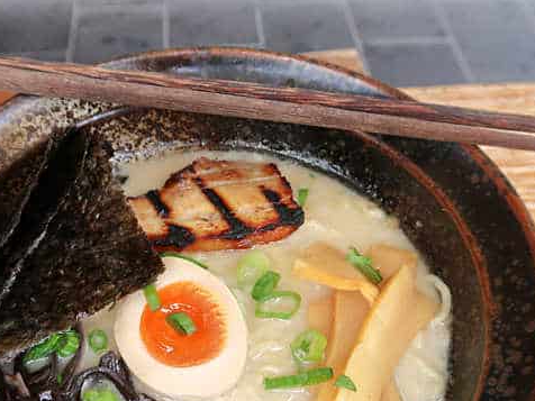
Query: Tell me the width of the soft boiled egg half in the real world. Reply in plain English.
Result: The soft boiled egg half is approximately 4.4 centimetres in width.
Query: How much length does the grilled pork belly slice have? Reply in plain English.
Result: The longest side of the grilled pork belly slice is approximately 6.1 centimetres.
